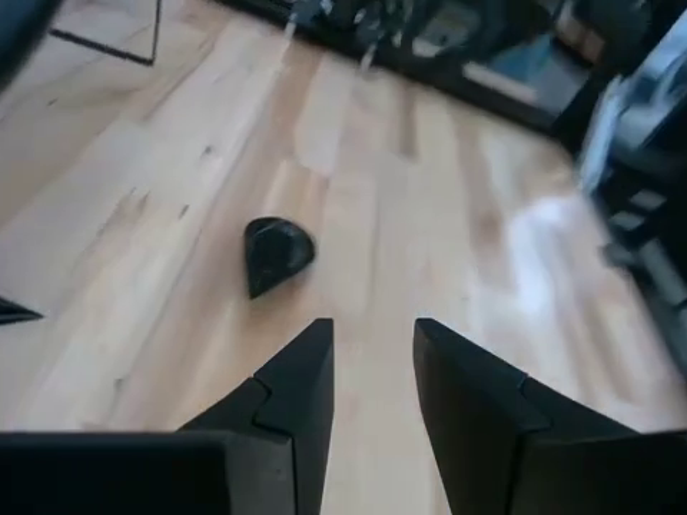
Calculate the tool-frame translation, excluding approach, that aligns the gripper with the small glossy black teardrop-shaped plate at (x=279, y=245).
1.8in to the left; 1.5in down
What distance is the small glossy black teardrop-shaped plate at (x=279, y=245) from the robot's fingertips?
~7.8in
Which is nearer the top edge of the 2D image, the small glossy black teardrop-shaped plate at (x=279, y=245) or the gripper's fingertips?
the small glossy black teardrop-shaped plate at (x=279, y=245)
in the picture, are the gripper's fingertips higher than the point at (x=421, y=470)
yes
